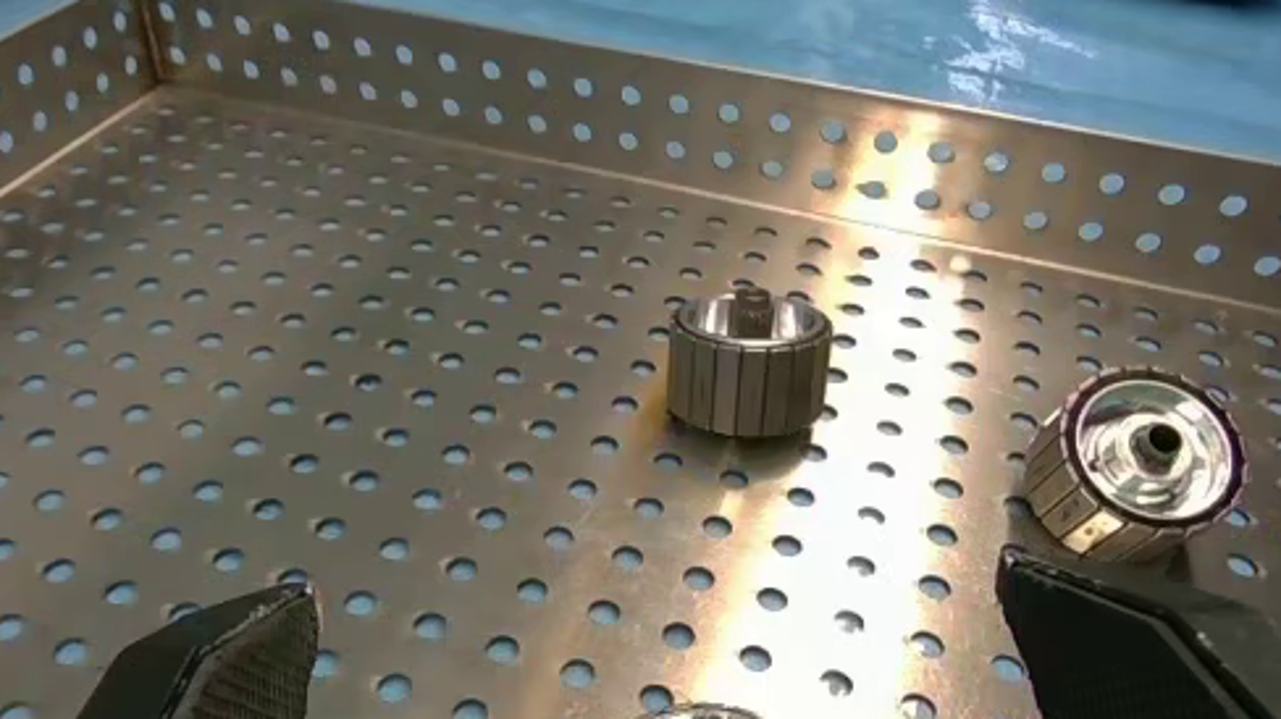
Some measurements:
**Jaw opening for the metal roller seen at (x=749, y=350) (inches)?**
1.4

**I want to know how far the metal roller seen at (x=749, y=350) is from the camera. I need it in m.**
0.232

